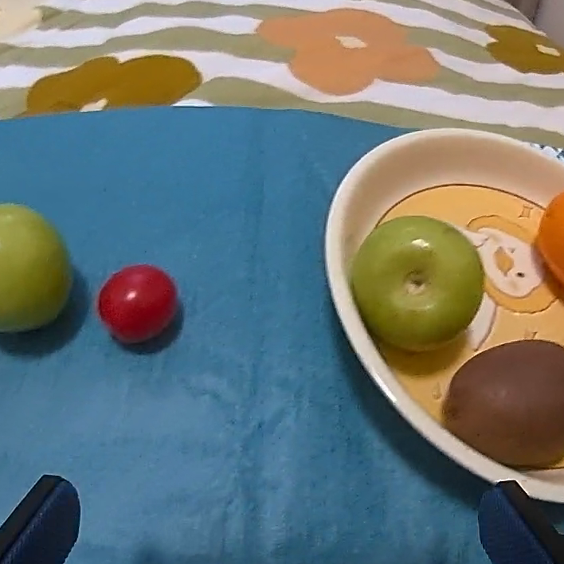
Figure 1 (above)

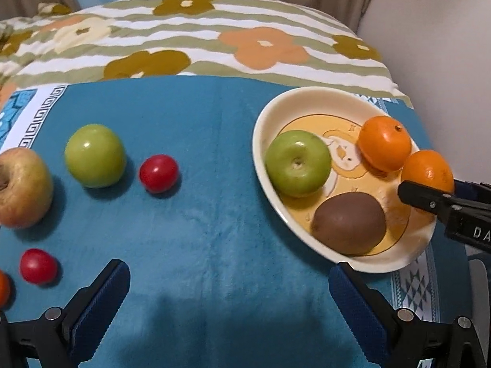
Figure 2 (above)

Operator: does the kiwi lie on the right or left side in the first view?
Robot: right
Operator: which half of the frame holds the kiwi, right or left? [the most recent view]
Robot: right
